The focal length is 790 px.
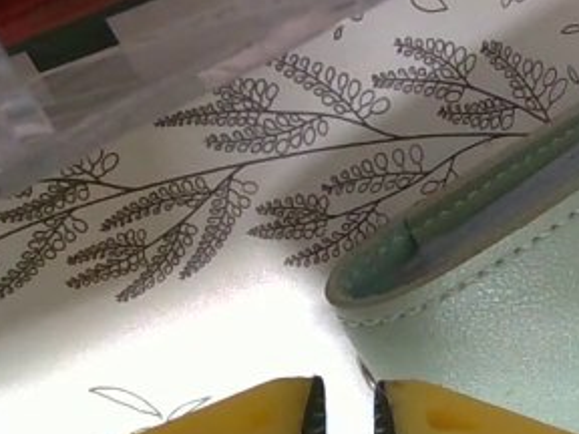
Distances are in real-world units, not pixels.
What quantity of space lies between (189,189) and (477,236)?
4.4 cm

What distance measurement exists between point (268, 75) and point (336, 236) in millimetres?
28

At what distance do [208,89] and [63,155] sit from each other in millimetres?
22

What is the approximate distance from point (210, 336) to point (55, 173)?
0.034 m

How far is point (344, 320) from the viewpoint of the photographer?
11.4cm

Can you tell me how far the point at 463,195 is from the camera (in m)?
0.125

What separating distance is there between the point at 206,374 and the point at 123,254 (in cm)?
2.4

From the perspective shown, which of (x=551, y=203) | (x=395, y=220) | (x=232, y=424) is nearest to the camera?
(x=232, y=424)

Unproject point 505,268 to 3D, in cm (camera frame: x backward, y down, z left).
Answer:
(-10.7, 0.7, -3.0)

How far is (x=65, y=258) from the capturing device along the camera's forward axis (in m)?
0.112

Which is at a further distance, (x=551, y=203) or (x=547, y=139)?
(x=547, y=139)

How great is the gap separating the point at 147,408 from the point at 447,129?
0.064 meters

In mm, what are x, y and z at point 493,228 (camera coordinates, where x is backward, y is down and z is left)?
(-120, 2, -31)

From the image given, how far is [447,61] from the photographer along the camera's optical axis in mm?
124

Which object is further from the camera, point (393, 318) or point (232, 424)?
point (393, 318)

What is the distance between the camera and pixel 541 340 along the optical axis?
0.365 ft

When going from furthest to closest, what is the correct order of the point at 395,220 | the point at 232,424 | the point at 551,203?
the point at 395,220 → the point at 551,203 → the point at 232,424

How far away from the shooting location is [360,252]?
0.124 m

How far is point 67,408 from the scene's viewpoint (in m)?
0.119

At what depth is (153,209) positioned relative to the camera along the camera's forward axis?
0.115 m

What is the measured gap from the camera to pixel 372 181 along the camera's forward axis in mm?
125

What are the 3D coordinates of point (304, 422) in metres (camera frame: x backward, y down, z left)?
(-0.082, 0.021, -0.002)
